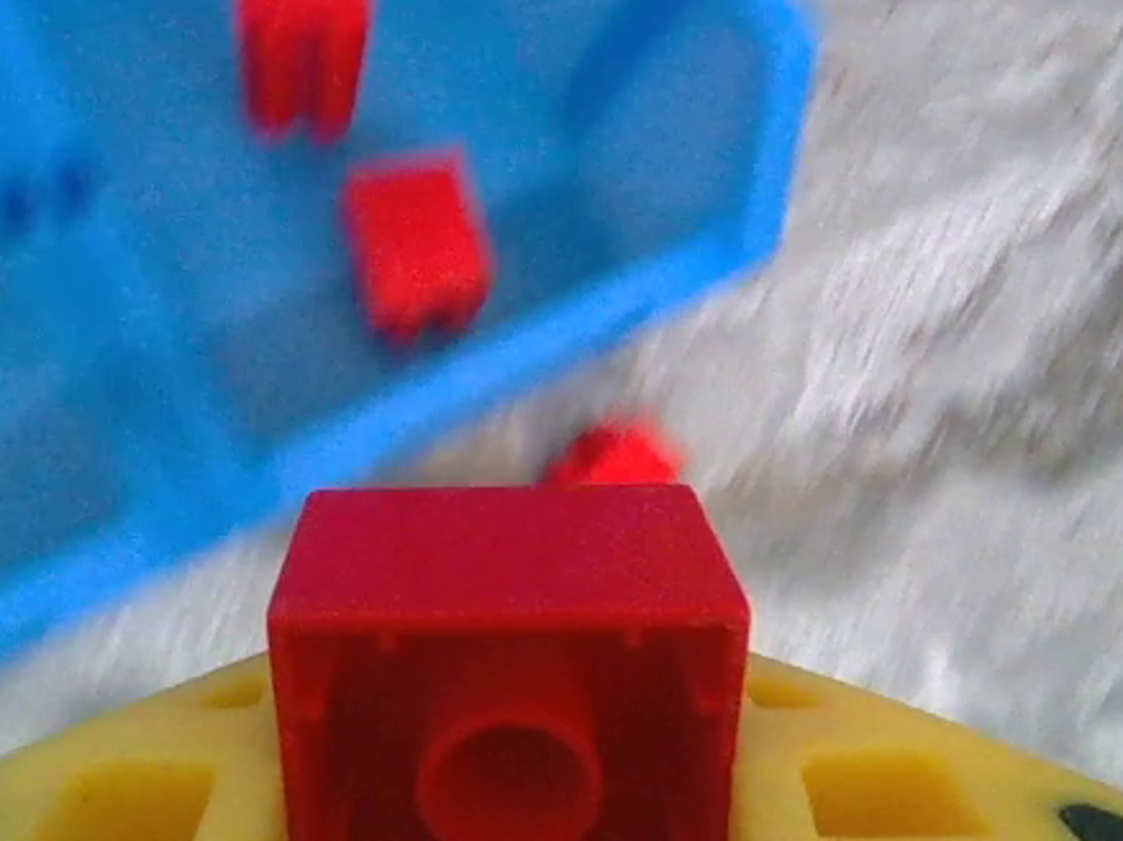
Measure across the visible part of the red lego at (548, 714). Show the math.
Real size ≈ 2.8 cm
Endpoints: (278, 714), (737, 714)
Size in the image = 737 - 278 = 459 px
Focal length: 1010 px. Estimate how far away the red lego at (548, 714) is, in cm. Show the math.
Distance = focal length * real size / size in the image = 1010 * 2.8 / 459 = 6.2 cm
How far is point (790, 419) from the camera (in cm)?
31.0
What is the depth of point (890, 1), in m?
0.350
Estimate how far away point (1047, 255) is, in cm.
34.1
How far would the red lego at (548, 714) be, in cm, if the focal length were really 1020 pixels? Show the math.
Distance = focal length * real size / size in the image = 1020 * 2.8 / 459 = 6.2 cm
